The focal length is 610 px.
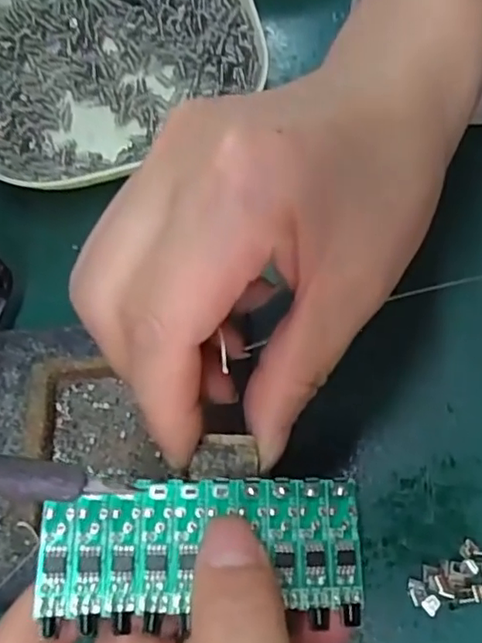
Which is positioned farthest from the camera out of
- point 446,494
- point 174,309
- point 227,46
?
point 227,46

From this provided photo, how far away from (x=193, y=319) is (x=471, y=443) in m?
0.126

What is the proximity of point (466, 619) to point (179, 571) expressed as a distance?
101 millimetres

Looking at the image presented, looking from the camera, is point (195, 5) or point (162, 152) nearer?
point (162, 152)

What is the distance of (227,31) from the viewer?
29.3cm

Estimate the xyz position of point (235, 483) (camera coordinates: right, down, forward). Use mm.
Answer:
(-1, 43, 160)

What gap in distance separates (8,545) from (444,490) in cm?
15.1

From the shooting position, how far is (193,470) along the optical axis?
0.530ft

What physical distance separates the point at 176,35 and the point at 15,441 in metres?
0.205

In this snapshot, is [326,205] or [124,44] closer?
[326,205]

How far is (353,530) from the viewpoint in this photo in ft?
0.519

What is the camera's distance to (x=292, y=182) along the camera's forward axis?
0.461 ft

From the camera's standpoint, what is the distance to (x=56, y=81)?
30.8 centimetres

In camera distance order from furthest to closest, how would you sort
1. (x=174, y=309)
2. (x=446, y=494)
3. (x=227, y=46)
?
(x=227, y=46) → (x=446, y=494) → (x=174, y=309)

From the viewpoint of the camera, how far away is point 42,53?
1.043ft

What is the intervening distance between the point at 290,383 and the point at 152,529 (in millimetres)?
52

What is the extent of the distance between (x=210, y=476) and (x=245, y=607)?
39 mm

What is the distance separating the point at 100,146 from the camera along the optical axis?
290mm

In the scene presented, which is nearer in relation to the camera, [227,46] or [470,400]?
[470,400]

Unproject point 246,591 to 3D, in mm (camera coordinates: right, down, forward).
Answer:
(1, 60, 133)

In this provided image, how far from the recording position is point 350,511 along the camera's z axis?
0.526ft

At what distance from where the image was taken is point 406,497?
0.208m

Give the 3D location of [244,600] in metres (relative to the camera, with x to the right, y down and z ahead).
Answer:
(0.001, 0.061, 0.130)
